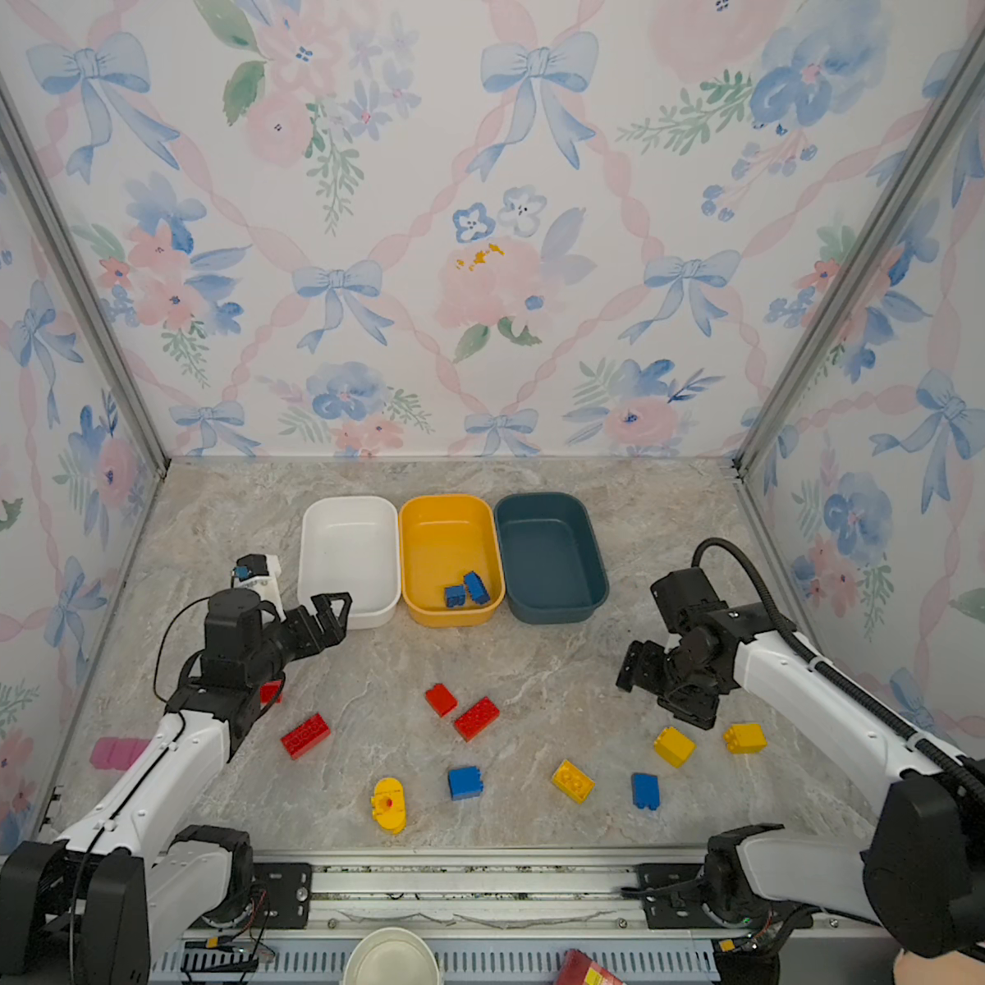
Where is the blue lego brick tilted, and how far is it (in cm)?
(478, 592), 100.2 cm
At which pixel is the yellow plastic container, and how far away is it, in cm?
(451, 562), 106.0 cm
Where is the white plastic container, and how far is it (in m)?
(338, 534), 1.142 m
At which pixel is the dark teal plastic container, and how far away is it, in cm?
(554, 566), 106.6 cm
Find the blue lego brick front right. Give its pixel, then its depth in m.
(645, 785), 0.842 m
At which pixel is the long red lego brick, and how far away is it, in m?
(302, 739), 0.867 m
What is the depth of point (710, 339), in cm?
105.8
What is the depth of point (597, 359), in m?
1.09
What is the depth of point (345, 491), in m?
1.19
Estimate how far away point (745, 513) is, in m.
1.17
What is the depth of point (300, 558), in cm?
100.2
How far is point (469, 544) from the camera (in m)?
1.09
